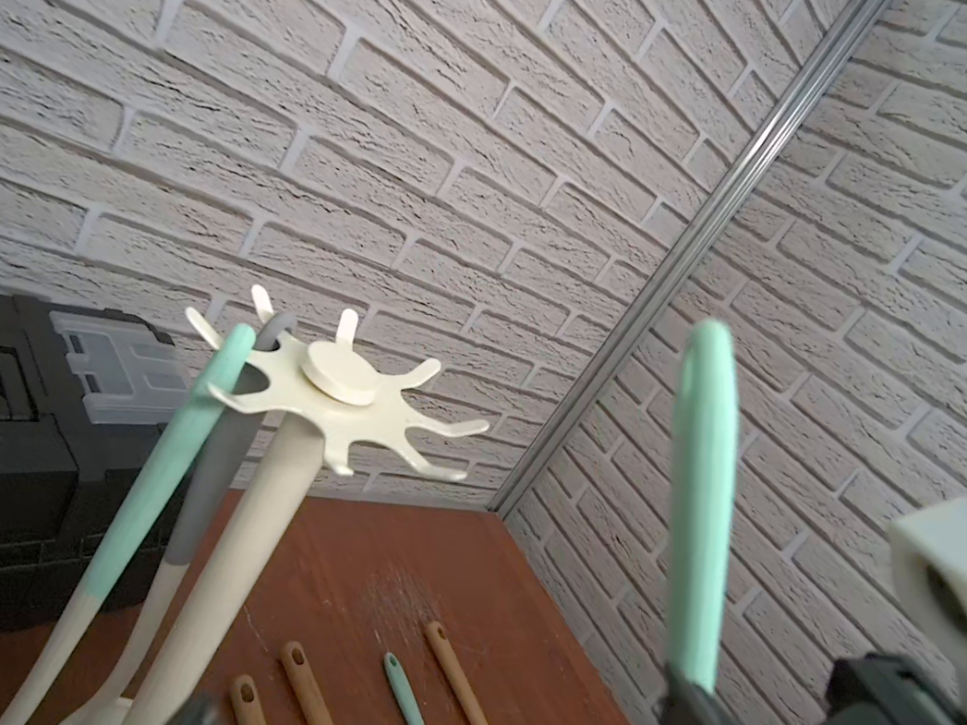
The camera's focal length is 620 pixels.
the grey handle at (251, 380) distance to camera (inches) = 7.9
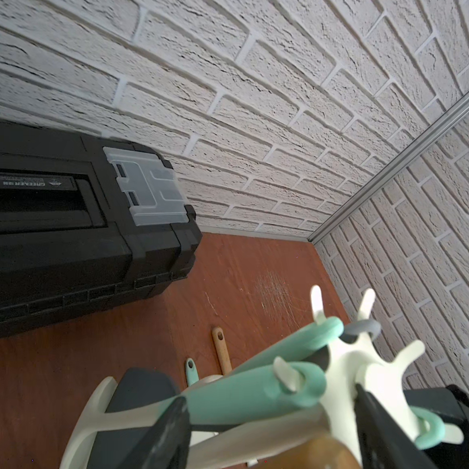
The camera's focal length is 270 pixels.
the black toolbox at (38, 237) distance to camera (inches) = 10.9
